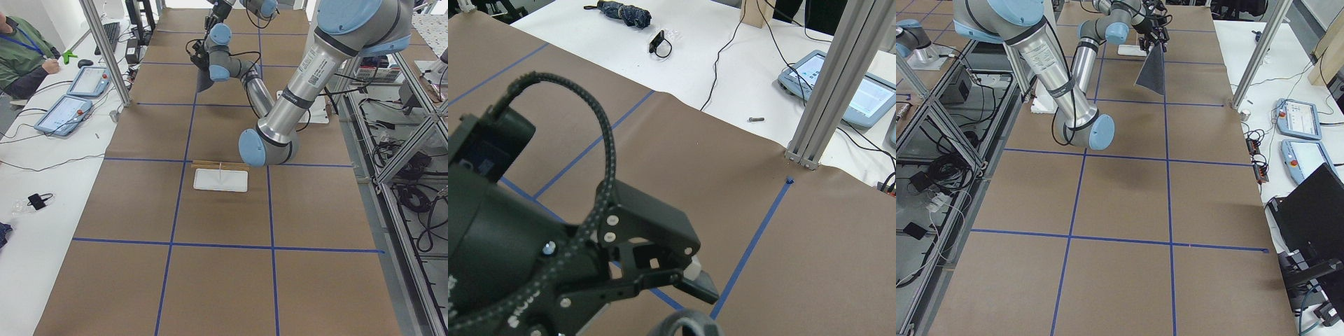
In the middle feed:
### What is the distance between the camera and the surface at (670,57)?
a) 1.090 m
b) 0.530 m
a

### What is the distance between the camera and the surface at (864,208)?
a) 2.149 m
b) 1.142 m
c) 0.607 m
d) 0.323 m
c

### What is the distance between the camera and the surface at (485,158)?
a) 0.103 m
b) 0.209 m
b

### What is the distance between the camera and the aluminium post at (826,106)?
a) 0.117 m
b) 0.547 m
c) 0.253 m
b

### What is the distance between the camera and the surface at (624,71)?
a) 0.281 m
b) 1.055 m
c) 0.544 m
b

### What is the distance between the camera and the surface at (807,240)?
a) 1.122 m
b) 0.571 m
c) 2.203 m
b

